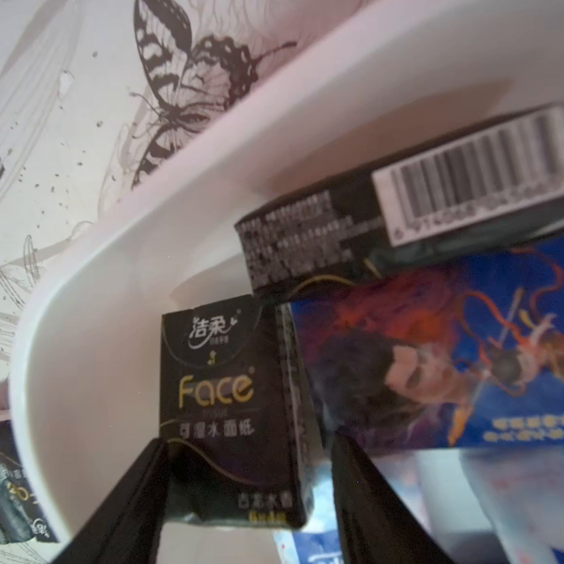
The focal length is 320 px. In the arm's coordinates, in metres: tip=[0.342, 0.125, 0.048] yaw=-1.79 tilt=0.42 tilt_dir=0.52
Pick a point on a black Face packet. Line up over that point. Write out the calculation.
Black Face packet: pixel (226, 390)
Where the gripper would land: (252, 456)
Gap right in the image: about -0.008 m
Gap up in the image: about 0.019 m
Image right, in the arm's axes = (cos(yaw), sin(yaw)) = (cos(-1.79), sin(-1.79)) = (-0.217, -0.976)
Image up, in the arm's axes = (-sin(yaw), cos(yaw)) = (0.976, -0.217)
Move = gap right * image right + gap up * image up = -0.008 * (-0.217, -0.976) + 0.019 * (0.976, -0.217) = (0.020, 0.004) m
Target = tip + move = (0.342, 0.125) + (0.020, 0.004) = (0.362, 0.129) m
Length of the move = sqrt(0.020^2 + 0.004^2) = 0.02040 m
Lined up before the move (within 0.02 m)? 0.02040 >= 0.02, so no
